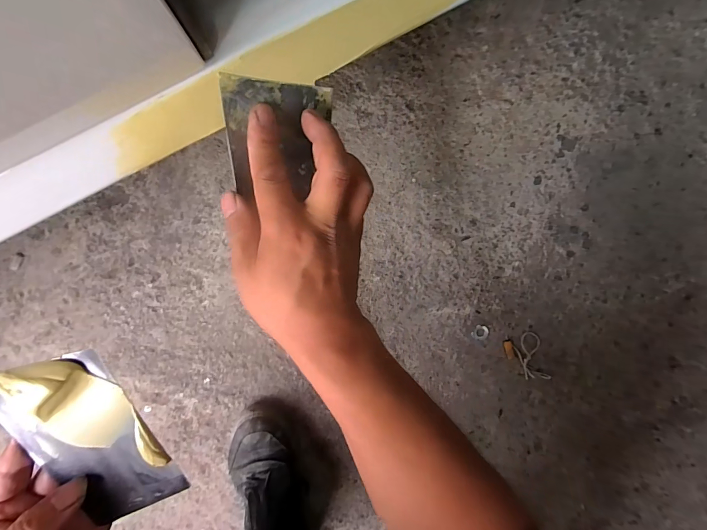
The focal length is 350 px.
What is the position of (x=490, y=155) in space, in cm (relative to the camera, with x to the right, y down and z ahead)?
(19.3, -15.4, 48.7)

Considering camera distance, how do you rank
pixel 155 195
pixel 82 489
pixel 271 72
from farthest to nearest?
pixel 155 195, pixel 82 489, pixel 271 72

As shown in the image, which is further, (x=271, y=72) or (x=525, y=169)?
(x=525, y=169)

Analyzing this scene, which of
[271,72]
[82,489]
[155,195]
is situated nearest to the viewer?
[271,72]

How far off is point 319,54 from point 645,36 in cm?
56.1

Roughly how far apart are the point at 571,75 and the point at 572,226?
0.693ft

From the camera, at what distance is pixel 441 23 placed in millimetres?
469

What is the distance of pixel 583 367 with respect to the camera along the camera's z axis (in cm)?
52.9

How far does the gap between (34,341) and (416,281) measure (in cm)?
54.9

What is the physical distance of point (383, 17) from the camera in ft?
0.668

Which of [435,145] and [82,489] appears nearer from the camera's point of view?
[82,489]

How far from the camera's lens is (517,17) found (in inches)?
18.60

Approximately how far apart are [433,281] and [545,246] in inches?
6.78

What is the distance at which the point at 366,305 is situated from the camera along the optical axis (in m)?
0.495

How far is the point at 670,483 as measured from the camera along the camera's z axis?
554 millimetres

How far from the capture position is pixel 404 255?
1.624 ft

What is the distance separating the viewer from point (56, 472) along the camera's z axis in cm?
23.6

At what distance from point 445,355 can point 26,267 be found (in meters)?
0.606

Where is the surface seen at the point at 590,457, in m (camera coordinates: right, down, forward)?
(0.375, 0.304, 0.546)

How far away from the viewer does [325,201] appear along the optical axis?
212mm

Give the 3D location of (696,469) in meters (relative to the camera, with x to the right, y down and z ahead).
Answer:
(0.548, 0.326, 0.552)

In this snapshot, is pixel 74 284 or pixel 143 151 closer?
pixel 143 151

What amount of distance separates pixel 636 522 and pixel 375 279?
59.0 centimetres
